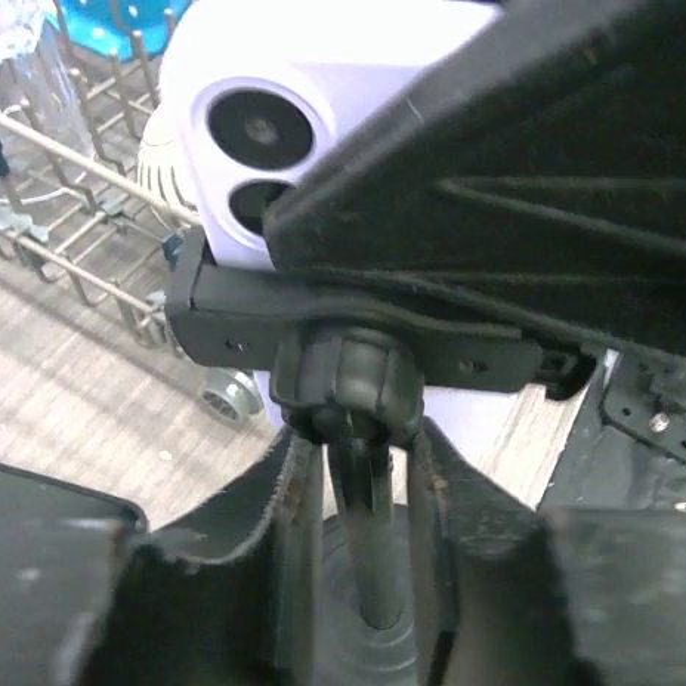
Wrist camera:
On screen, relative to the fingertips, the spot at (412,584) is lower.
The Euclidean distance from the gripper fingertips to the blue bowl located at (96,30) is 42.9 cm.
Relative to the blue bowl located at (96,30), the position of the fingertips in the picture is lower.
